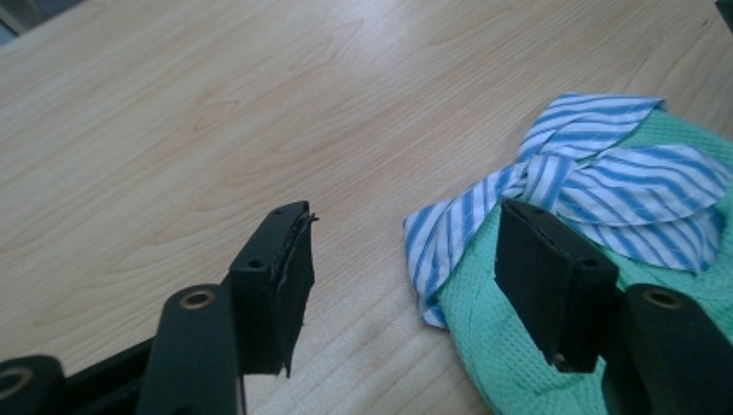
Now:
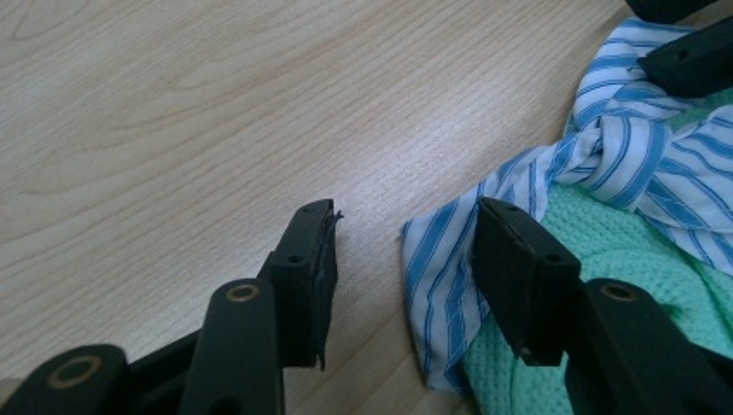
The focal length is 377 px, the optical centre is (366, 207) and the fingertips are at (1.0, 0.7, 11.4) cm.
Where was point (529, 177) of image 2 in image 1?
[484, 188]
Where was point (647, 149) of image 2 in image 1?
[555, 173]
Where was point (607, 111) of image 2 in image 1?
[540, 152]
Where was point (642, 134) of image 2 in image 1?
[552, 164]
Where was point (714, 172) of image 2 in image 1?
[602, 187]
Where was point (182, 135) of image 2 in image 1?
[280, 178]
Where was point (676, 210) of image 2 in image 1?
[579, 211]
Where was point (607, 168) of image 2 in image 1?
[531, 185]
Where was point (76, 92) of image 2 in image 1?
[225, 155]
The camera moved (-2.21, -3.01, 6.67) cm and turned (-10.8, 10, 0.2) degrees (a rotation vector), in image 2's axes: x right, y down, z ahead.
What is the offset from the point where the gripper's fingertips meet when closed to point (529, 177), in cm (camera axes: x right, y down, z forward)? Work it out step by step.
Match in image 1: (484, 188)
Lens distortion: small
With the camera's turn undone = (484, 188) rotated by (10.8, -10, -0.2) degrees = (417, 117)
Shift in x = 417 − 529 = -112 px
Pixels from centre = 417 − 366 = 51 px
Depth = (focal length × move right − pixels from centre × move ahead) ÷ shift = (377 × (-2.21) − 51 × 6.67) ÷ (-112) = (-833.17 − 340.17) ÷ (-112) = -1173.34 ÷ (-112) = 10.5 cm
Right of the camera = (x − centre x) × depth ÷ focal length = (529 − 366) × 10.5 ÷ 377 = 4.5 cm
Down from the camera = (y − centre y) × depth ÷ focal length = (177 − 207) × 10.5 ÷ 377 = -0.8 cm
Offset = (right, down, depth) − fingertips = (4.5, -0.8, 10.5) − (1.0, 0.7, 11.4) = (3.5, -1.5, -0.9) cm
Would closing now pinch that exact spot? no
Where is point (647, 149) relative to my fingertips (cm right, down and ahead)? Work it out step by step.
Match in image 1: (555, 173)
Lens distortion: small
With the camera's turn undone = (555, 173) rotated by (10.8, -10, -0.2) degrees = (483, 103)
Shift in x = 483 − 647 = -164 px
Pixels from centre = 483 − 366 = 117 px
Depth = (focal length × move right − pixels from centre × move ahead) ÷ shift = (377 × (-2.21) − 117 × 6.67) ÷ (-164) = (-833.17 − 780.39) ÷ (-164) = -1613.56 ÷ (-164) = 9.8 cm
Right of the camera = (x − centre x) × depth ÷ focal length = (647 − 366) × 9.8 ÷ 377 = 7.3 cm
Down from the camera = (y − centre y) × depth ÷ focal length = (149 − 207) × 9.8 ÷ 377 = -1.5 cm
Offset = (right, down, depth) − fingertips = (7.3, -1.5, 9.8) − (1.0, 0.7, 11.4) = (6.3, -2.2, -1.6) cm
Would closing now pinch that exact spot? no
